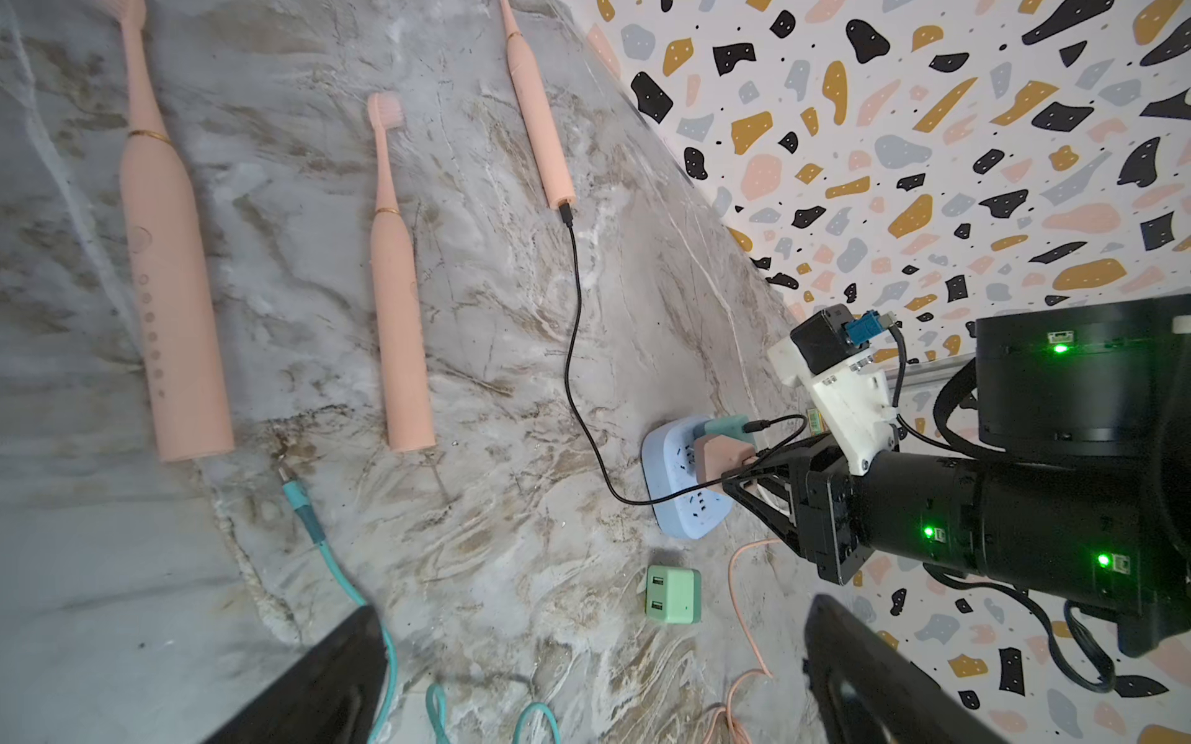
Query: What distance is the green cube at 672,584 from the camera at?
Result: Relative to the camera, the green cube at 672,584 sits at a depth of 0.347 metres.
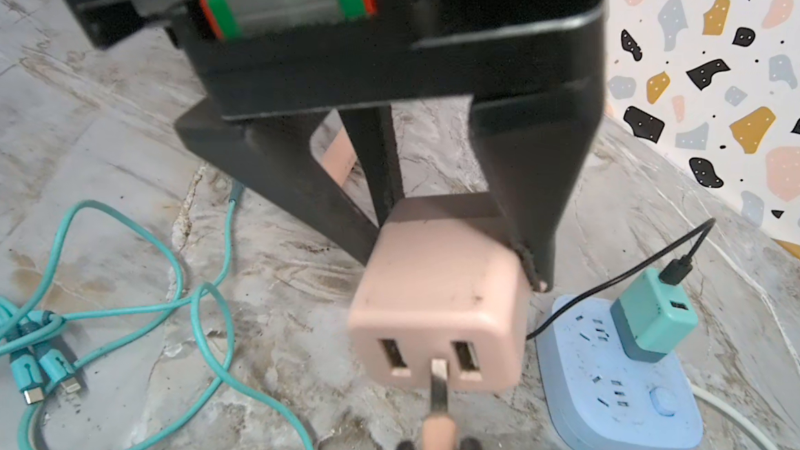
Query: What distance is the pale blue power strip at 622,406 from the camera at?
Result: Relative to the camera, the pale blue power strip at 622,406 sits at a depth of 0.282 metres.
